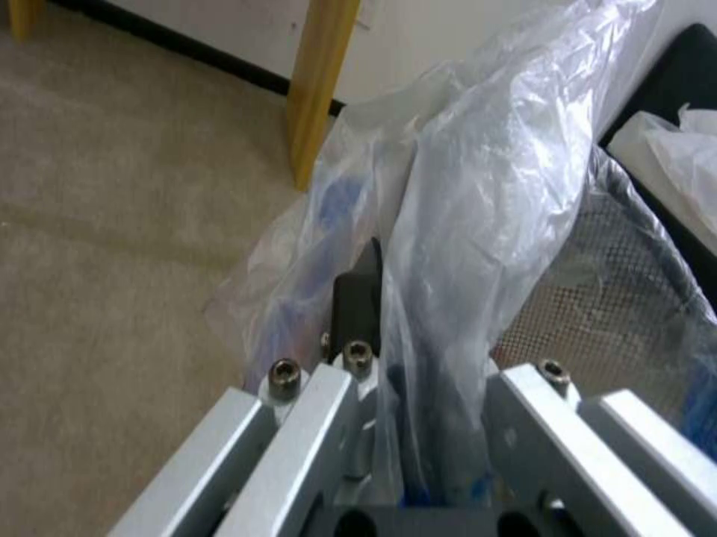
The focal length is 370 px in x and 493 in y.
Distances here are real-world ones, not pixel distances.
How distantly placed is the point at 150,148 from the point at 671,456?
1011 mm

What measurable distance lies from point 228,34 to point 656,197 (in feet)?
5.93

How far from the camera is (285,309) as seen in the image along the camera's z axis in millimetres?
142

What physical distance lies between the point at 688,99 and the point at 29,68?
98.45 inches

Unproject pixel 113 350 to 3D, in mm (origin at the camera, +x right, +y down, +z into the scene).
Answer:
(-384, 100, 567)

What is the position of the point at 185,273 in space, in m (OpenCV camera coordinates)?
(-0.336, 0.012, 0.710)

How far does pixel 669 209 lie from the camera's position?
153.3cm

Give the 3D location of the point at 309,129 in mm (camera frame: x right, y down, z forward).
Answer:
(-130, -274, 982)

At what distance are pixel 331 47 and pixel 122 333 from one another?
647 mm

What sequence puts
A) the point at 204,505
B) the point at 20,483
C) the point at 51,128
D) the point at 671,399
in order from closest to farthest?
the point at 204,505
the point at 671,399
the point at 20,483
the point at 51,128

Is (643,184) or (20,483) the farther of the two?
(643,184)

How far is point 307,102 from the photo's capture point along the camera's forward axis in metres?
1.03

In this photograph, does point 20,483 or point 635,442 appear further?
point 20,483

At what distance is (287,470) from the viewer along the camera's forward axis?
0.07 meters

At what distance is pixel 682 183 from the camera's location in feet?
4.94

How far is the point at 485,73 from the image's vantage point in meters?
0.12

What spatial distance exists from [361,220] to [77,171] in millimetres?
847

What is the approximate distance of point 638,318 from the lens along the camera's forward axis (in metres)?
0.18

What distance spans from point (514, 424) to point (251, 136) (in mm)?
1127

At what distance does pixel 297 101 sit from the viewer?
112.8 centimetres

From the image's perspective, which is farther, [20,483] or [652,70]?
[652,70]

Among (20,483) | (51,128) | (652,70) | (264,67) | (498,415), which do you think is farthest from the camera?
(652,70)

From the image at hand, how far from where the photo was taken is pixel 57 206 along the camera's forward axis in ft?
2.20
